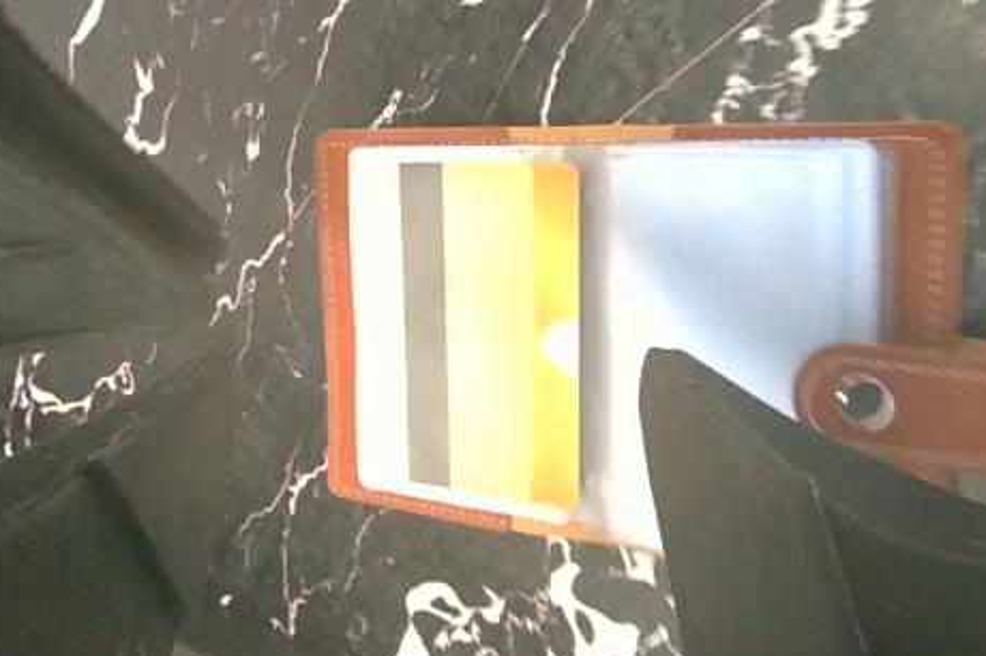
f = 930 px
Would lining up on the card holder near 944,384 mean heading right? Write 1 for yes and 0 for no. 1
